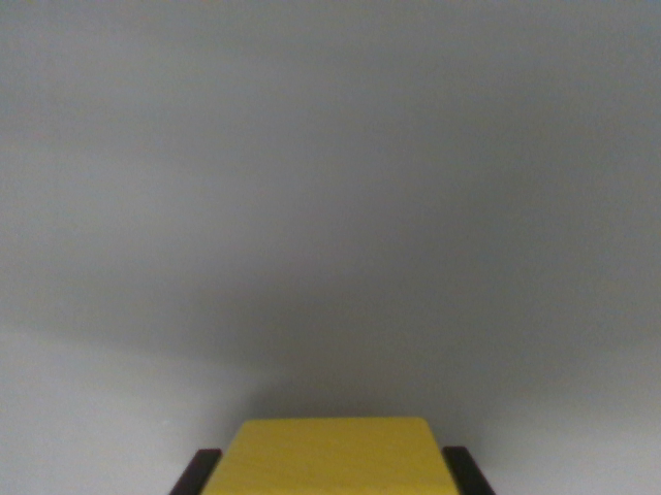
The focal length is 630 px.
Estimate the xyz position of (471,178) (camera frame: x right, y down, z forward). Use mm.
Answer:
(32, -18, 150)

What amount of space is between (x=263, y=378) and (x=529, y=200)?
7.6 cm

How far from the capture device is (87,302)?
152 mm

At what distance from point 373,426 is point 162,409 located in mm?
51

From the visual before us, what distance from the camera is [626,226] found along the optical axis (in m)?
0.150

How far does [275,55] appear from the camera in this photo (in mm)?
149

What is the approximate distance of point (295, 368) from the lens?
152mm

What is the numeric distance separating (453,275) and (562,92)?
0.163 ft

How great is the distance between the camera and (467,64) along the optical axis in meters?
0.149

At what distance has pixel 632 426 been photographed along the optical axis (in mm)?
153

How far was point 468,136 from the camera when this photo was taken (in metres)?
0.150

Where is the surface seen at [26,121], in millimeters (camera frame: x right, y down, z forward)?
(-72, -31, 149)

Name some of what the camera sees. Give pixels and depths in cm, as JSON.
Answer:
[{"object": "yellow cube", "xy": [333, 455], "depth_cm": 12.8}]

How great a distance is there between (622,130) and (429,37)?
5.0cm

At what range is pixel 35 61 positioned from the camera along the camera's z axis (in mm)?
148
